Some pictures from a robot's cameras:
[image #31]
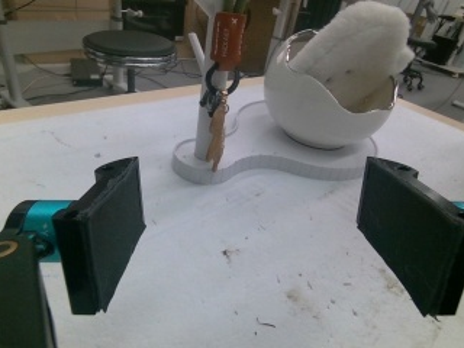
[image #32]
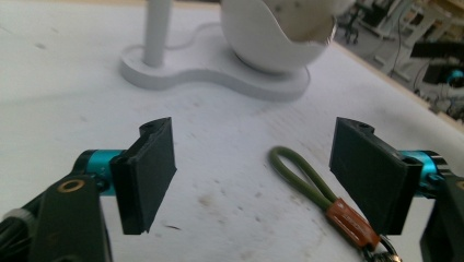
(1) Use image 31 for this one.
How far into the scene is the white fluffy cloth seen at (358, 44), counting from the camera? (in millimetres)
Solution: 277 millimetres
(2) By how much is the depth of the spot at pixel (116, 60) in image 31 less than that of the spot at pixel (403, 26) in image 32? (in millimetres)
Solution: 2565 millimetres
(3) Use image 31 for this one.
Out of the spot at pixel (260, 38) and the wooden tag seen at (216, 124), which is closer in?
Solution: the wooden tag seen at (216, 124)
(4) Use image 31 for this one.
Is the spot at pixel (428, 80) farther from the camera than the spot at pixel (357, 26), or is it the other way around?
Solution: the spot at pixel (428, 80)
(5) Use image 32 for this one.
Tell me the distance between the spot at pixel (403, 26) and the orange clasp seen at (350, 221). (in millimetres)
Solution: 4521 millimetres
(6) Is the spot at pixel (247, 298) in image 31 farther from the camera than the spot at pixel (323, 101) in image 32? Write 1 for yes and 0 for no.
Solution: 0
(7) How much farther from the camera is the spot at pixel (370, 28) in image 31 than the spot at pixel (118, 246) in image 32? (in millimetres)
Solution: 139 millimetres
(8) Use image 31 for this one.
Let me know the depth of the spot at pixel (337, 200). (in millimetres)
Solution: 292 millimetres
